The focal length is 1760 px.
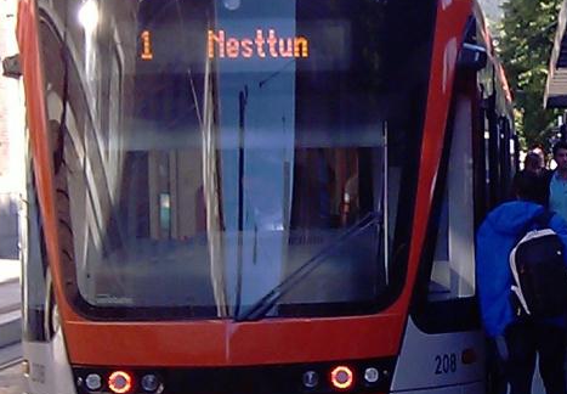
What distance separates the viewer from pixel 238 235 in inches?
342

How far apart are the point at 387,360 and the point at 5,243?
3144cm

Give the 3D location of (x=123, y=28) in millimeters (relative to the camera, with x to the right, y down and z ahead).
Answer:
(-819, -860, 8999)

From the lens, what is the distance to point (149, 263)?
28.5 feet

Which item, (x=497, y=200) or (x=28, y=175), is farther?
(x=497, y=200)

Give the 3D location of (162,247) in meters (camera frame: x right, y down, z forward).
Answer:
(-0.60, 0.25, 8.70)

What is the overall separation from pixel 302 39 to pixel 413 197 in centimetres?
98

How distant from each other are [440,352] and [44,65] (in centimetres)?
250

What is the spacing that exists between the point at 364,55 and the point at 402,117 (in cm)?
37

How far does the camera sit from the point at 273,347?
8521 mm

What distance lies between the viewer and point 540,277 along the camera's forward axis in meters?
9.35

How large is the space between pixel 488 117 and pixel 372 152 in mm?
2280

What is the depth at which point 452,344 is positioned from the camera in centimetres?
901

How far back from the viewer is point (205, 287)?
862cm

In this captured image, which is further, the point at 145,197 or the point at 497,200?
the point at 497,200

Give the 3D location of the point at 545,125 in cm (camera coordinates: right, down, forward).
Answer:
(814, -221, 5487)

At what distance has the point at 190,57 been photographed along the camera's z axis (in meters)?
8.94

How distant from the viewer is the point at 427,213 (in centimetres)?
889

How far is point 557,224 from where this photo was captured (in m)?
9.76

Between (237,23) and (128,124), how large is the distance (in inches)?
30.0
